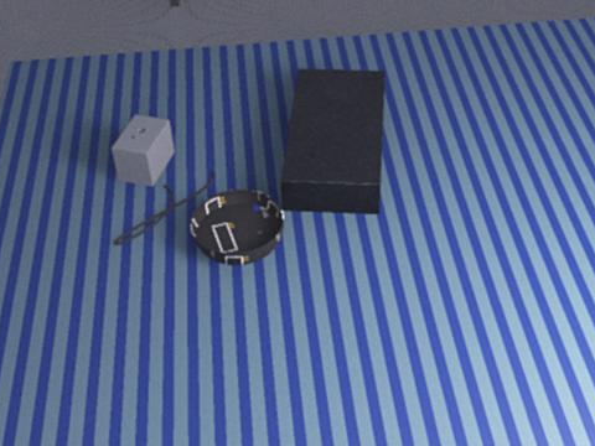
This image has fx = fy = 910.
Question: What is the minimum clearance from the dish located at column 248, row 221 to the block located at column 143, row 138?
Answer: 9.9 cm

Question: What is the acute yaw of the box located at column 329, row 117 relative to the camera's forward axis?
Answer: 7 degrees

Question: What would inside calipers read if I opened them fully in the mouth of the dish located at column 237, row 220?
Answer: 11.7 cm

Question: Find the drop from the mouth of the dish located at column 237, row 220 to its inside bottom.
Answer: 2.1 cm

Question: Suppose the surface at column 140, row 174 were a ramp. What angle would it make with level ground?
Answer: 90 degrees

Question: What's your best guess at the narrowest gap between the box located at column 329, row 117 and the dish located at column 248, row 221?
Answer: 1.2 cm

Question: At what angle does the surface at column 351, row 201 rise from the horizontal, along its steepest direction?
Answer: 90 degrees

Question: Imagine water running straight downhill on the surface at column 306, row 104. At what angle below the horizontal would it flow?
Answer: 0 degrees

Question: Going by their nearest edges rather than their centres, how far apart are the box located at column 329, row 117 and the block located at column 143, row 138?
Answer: 16.7 cm

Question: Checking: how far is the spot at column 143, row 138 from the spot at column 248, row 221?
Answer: 19.1 cm

